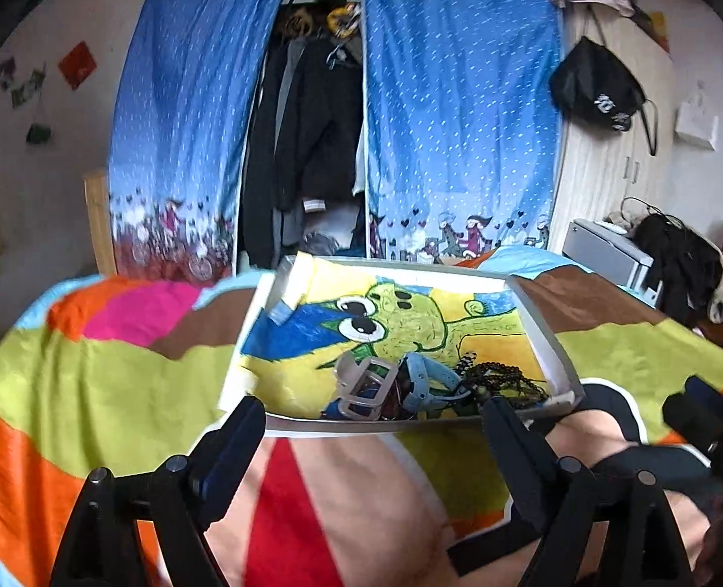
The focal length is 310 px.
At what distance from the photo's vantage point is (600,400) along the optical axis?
0.29 metres

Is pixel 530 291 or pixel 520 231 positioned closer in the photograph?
pixel 530 291

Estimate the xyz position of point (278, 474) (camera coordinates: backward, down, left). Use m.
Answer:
(-0.232, 0.160, 0.076)

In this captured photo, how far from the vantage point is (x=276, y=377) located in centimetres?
29.1

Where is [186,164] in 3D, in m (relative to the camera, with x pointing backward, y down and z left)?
(-0.854, -0.449, 0.592)

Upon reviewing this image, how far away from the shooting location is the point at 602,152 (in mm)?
818

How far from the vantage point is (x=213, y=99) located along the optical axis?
75.1 cm

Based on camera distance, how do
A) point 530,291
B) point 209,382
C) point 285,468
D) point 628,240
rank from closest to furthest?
point 285,468
point 209,382
point 530,291
point 628,240

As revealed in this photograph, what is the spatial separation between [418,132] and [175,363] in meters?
0.89

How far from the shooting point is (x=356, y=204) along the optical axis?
45.02 inches

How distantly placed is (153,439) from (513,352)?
43.2cm

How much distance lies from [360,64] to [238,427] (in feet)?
3.74

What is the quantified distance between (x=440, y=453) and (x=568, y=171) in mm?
1120

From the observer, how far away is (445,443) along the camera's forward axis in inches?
10.07

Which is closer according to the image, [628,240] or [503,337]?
[503,337]

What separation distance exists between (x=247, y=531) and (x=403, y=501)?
14.4 cm

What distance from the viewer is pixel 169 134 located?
0.81 meters

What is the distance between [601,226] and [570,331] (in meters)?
0.84

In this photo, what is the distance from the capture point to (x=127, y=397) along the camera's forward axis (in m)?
0.27

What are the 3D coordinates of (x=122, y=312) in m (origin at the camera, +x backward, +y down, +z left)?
(-0.407, 0.023, 0.409)

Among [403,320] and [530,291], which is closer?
[403,320]

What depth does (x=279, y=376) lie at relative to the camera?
0.29m

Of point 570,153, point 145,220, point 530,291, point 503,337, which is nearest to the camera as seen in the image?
point 503,337
